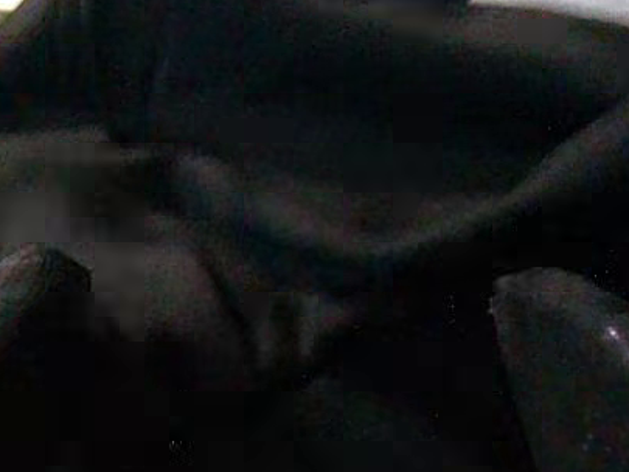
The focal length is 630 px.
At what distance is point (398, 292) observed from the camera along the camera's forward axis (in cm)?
10.4

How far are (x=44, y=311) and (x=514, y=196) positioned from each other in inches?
2.80

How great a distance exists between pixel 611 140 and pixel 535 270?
2.4cm

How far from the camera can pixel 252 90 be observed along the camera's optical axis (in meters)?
0.149

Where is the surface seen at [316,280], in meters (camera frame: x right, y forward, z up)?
(0.000, 0.107, -0.008)

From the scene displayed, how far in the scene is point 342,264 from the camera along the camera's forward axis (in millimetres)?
106

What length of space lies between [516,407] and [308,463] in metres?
0.033

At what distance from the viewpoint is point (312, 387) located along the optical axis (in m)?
0.108

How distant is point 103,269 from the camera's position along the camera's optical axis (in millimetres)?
108

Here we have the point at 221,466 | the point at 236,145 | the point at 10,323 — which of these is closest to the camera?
the point at 10,323

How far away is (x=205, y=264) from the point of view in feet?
0.362

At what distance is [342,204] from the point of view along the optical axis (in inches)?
4.93

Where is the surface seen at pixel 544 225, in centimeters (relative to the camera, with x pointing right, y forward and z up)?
(3.5, 10.1, 0.1)

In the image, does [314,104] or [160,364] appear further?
[314,104]

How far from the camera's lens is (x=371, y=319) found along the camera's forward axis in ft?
0.345

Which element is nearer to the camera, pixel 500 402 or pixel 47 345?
pixel 47 345

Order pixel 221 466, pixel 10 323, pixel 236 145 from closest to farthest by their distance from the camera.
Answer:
pixel 10 323, pixel 221 466, pixel 236 145

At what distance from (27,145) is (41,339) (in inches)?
3.04

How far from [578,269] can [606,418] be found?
0.116 ft

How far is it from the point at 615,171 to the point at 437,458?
0.169 ft

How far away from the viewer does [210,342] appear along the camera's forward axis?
0.108 meters

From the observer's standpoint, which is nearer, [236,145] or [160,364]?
[160,364]

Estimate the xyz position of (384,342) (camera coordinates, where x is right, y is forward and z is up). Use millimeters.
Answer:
(11, 105, -18)
